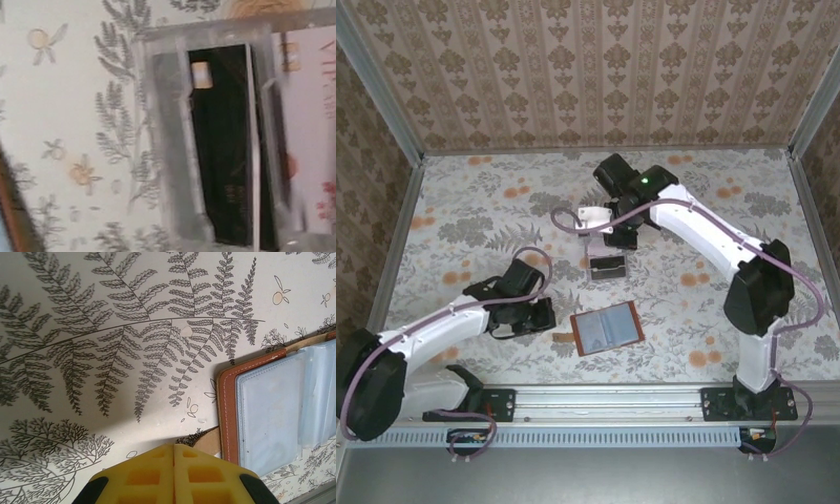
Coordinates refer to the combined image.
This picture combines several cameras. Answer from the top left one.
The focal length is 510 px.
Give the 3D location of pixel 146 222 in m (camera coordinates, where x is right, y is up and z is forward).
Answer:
(-0.010, -0.047, 0.250)

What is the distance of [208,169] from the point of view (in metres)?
0.219

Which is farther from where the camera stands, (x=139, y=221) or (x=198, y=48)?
(x=139, y=221)

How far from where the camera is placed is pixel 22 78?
0.785 ft

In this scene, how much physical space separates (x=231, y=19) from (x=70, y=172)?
103mm

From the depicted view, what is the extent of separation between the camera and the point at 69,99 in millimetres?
241

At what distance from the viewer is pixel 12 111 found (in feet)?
0.792

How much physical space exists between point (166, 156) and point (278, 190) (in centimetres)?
6.2

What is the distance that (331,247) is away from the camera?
202 millimetres

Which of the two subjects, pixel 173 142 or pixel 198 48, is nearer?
pixel 198 48

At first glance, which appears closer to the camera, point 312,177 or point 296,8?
point 312,177

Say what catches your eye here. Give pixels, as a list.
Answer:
- small clear plastic box (170, 147)
- thin credit card (248, 173)

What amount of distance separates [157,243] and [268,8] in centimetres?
12.5

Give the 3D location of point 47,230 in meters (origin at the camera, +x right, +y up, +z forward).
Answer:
(-0.056, -0.049, 0.250)

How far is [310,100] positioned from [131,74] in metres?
0.085

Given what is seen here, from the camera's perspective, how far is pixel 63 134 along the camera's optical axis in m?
0.243

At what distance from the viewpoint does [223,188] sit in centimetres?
21.6

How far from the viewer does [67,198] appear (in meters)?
0.248
